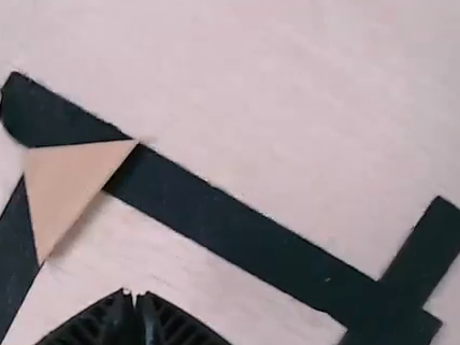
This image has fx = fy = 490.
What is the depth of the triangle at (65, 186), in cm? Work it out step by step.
Real span ≈ 2.5 cm
Endpoints: (25, 154), (88, 204)
Span in pixels = √((88 - 25)² + (204 - 154)²) = 80 px
Distance from the camera = focal length × real span / span in pixels = 490 × 2.5 / 80 = 15.3 cm
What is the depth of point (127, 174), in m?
0.154
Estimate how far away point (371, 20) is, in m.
0.148
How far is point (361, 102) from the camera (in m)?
0.153
